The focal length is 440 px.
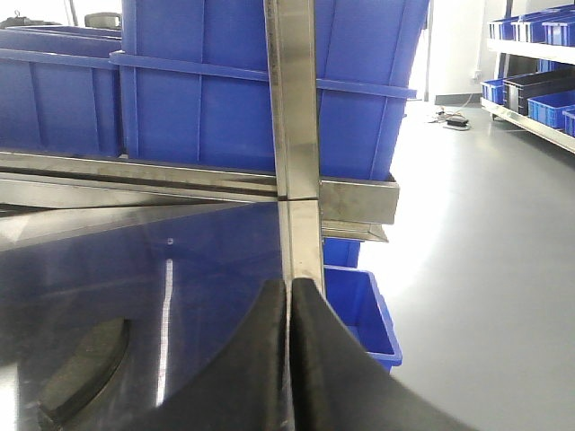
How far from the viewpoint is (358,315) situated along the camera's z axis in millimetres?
1326

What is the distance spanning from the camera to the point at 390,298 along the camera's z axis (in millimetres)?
1800

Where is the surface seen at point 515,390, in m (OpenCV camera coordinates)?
(0.682, 0.564, 1.345)

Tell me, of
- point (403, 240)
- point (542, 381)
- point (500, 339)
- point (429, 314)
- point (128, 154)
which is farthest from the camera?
point (403, 240)

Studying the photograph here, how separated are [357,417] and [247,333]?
0.116 feet

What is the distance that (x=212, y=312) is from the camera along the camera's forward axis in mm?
411

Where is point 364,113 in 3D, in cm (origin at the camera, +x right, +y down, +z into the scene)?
(12.1, -14.1, 70.1)

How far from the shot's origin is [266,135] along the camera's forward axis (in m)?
0.719

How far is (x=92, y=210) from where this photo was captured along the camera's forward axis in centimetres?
66.5

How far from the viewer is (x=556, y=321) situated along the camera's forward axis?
5.282 ft

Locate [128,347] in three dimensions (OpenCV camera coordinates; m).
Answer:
(-0.132, 0.121, 0.372)

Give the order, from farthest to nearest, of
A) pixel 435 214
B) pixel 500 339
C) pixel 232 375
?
pixel 435 214
pixel 500 339
pixel 232 375

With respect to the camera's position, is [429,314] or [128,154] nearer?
[128,154]

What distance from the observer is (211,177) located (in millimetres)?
703

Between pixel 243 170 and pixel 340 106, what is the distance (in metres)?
0.183

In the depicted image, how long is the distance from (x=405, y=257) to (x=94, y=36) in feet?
5.279

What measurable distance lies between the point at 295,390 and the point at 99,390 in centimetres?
29.2

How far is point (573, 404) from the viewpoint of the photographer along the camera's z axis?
127.9cm

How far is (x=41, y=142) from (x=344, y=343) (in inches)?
32.63

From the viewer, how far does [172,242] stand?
55.0 cm

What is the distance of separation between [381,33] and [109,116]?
46.3cm

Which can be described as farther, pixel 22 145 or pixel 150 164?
pixel 22 145

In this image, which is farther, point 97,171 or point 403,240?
point 403,240
